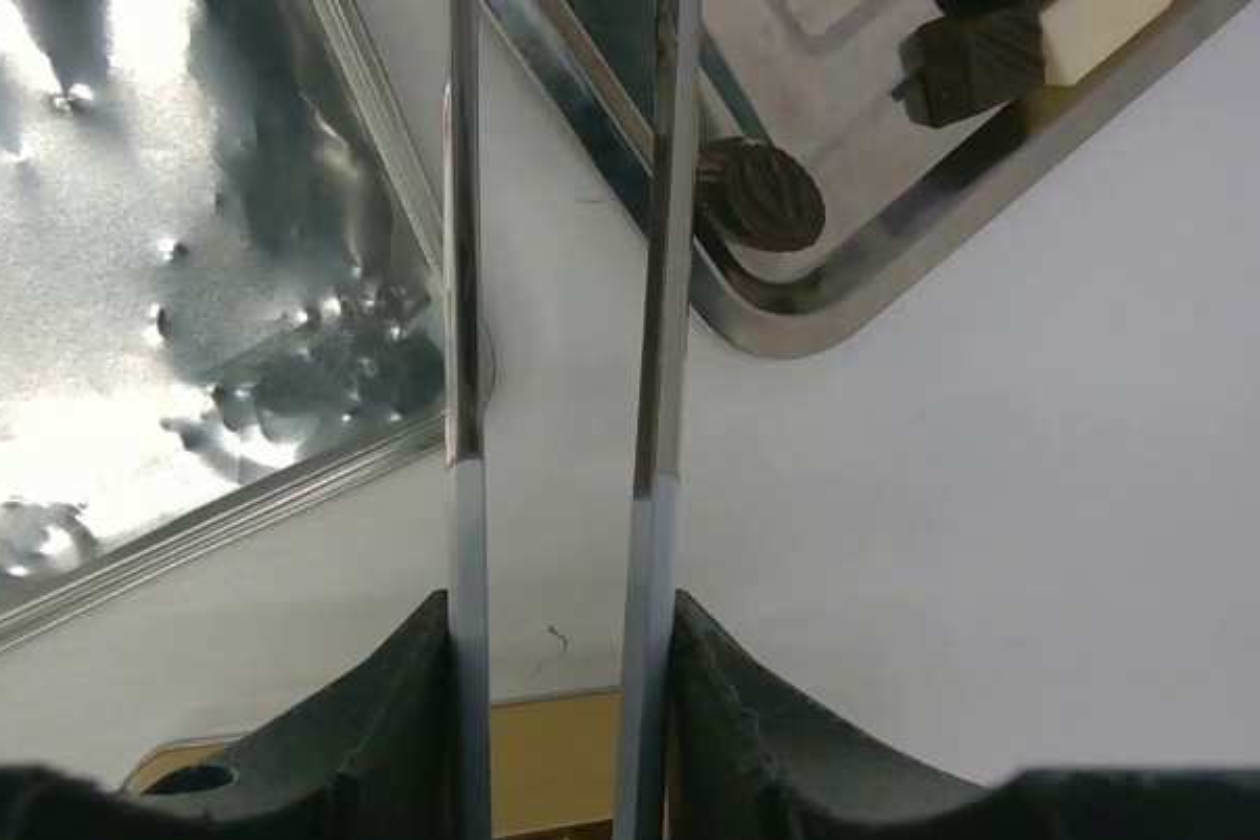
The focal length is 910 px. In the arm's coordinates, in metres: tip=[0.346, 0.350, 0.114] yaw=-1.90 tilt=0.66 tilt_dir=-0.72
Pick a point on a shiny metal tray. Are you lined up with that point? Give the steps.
Shiny metal tray: at (67, 224)
Going straight down, the gripper lands at: (459, 465)
Error right in the image: about -0.087 m
Error up in the image: about 0.062 m
Image right, in the arm's axes = (cos(yaw), sin(yaw)) = (cos(-1.90), sin(-1.90)) = (-0.323, -0.946)
Image up, in the arm's axes = (-sin(yaw), cos(yaw)) = (0.946, -0.323)
Move = error right * image right + error up * image up = -0.087 * (-0.323, -0.946) + 0.062 * (0.946, -0.323) = (0.087, 0.062) m
Goal = tip + move = (0.346, 0.350) + (0.087, 0.062) = (0.433, 0.412) m
Distance to move = sqrt(0.087^2 + 0.062^2) = 0.107 m
Lined up (within 0.02 m)? 0.107 >= 0.02, so no
